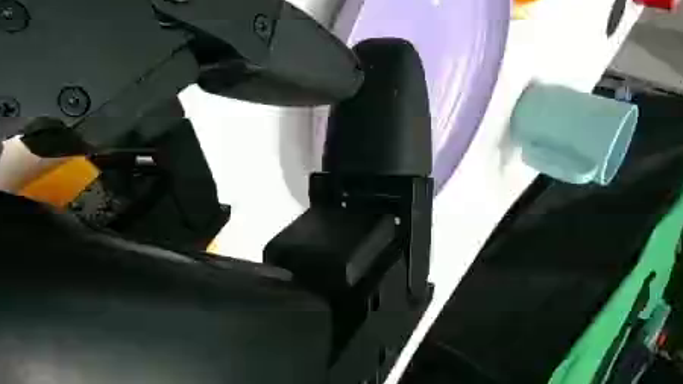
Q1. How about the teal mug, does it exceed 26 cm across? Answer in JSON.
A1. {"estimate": false}

